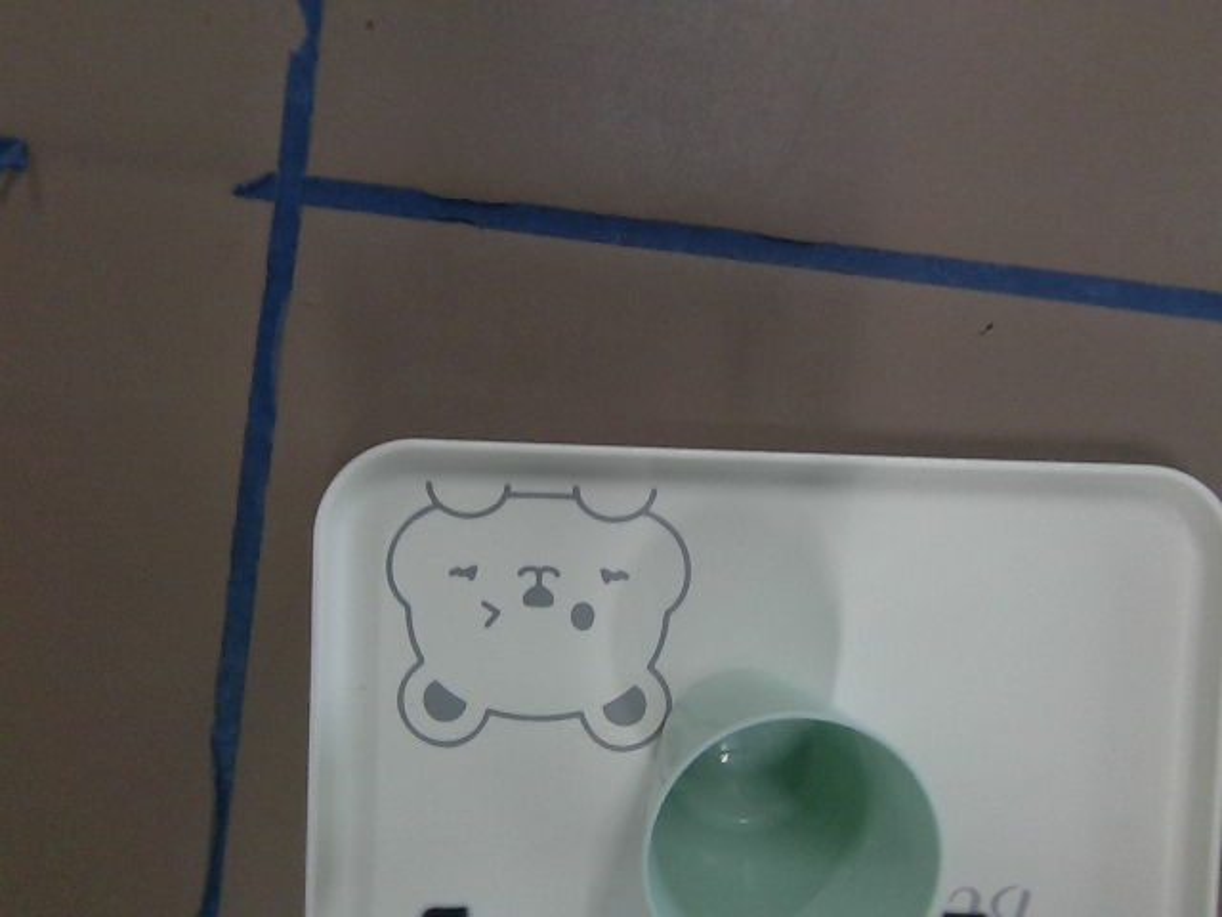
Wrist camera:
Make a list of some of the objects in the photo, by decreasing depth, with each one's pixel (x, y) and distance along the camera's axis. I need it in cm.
white tray: [503, 635]; 30.0 cm
blue tape: [247, 535]; 29.9 cm
blue tape: [409, 203]; 29.7 cm
light green cup: [768, 801]; 29.7 cm
blue tape: [14, 153]; 29.4 cm

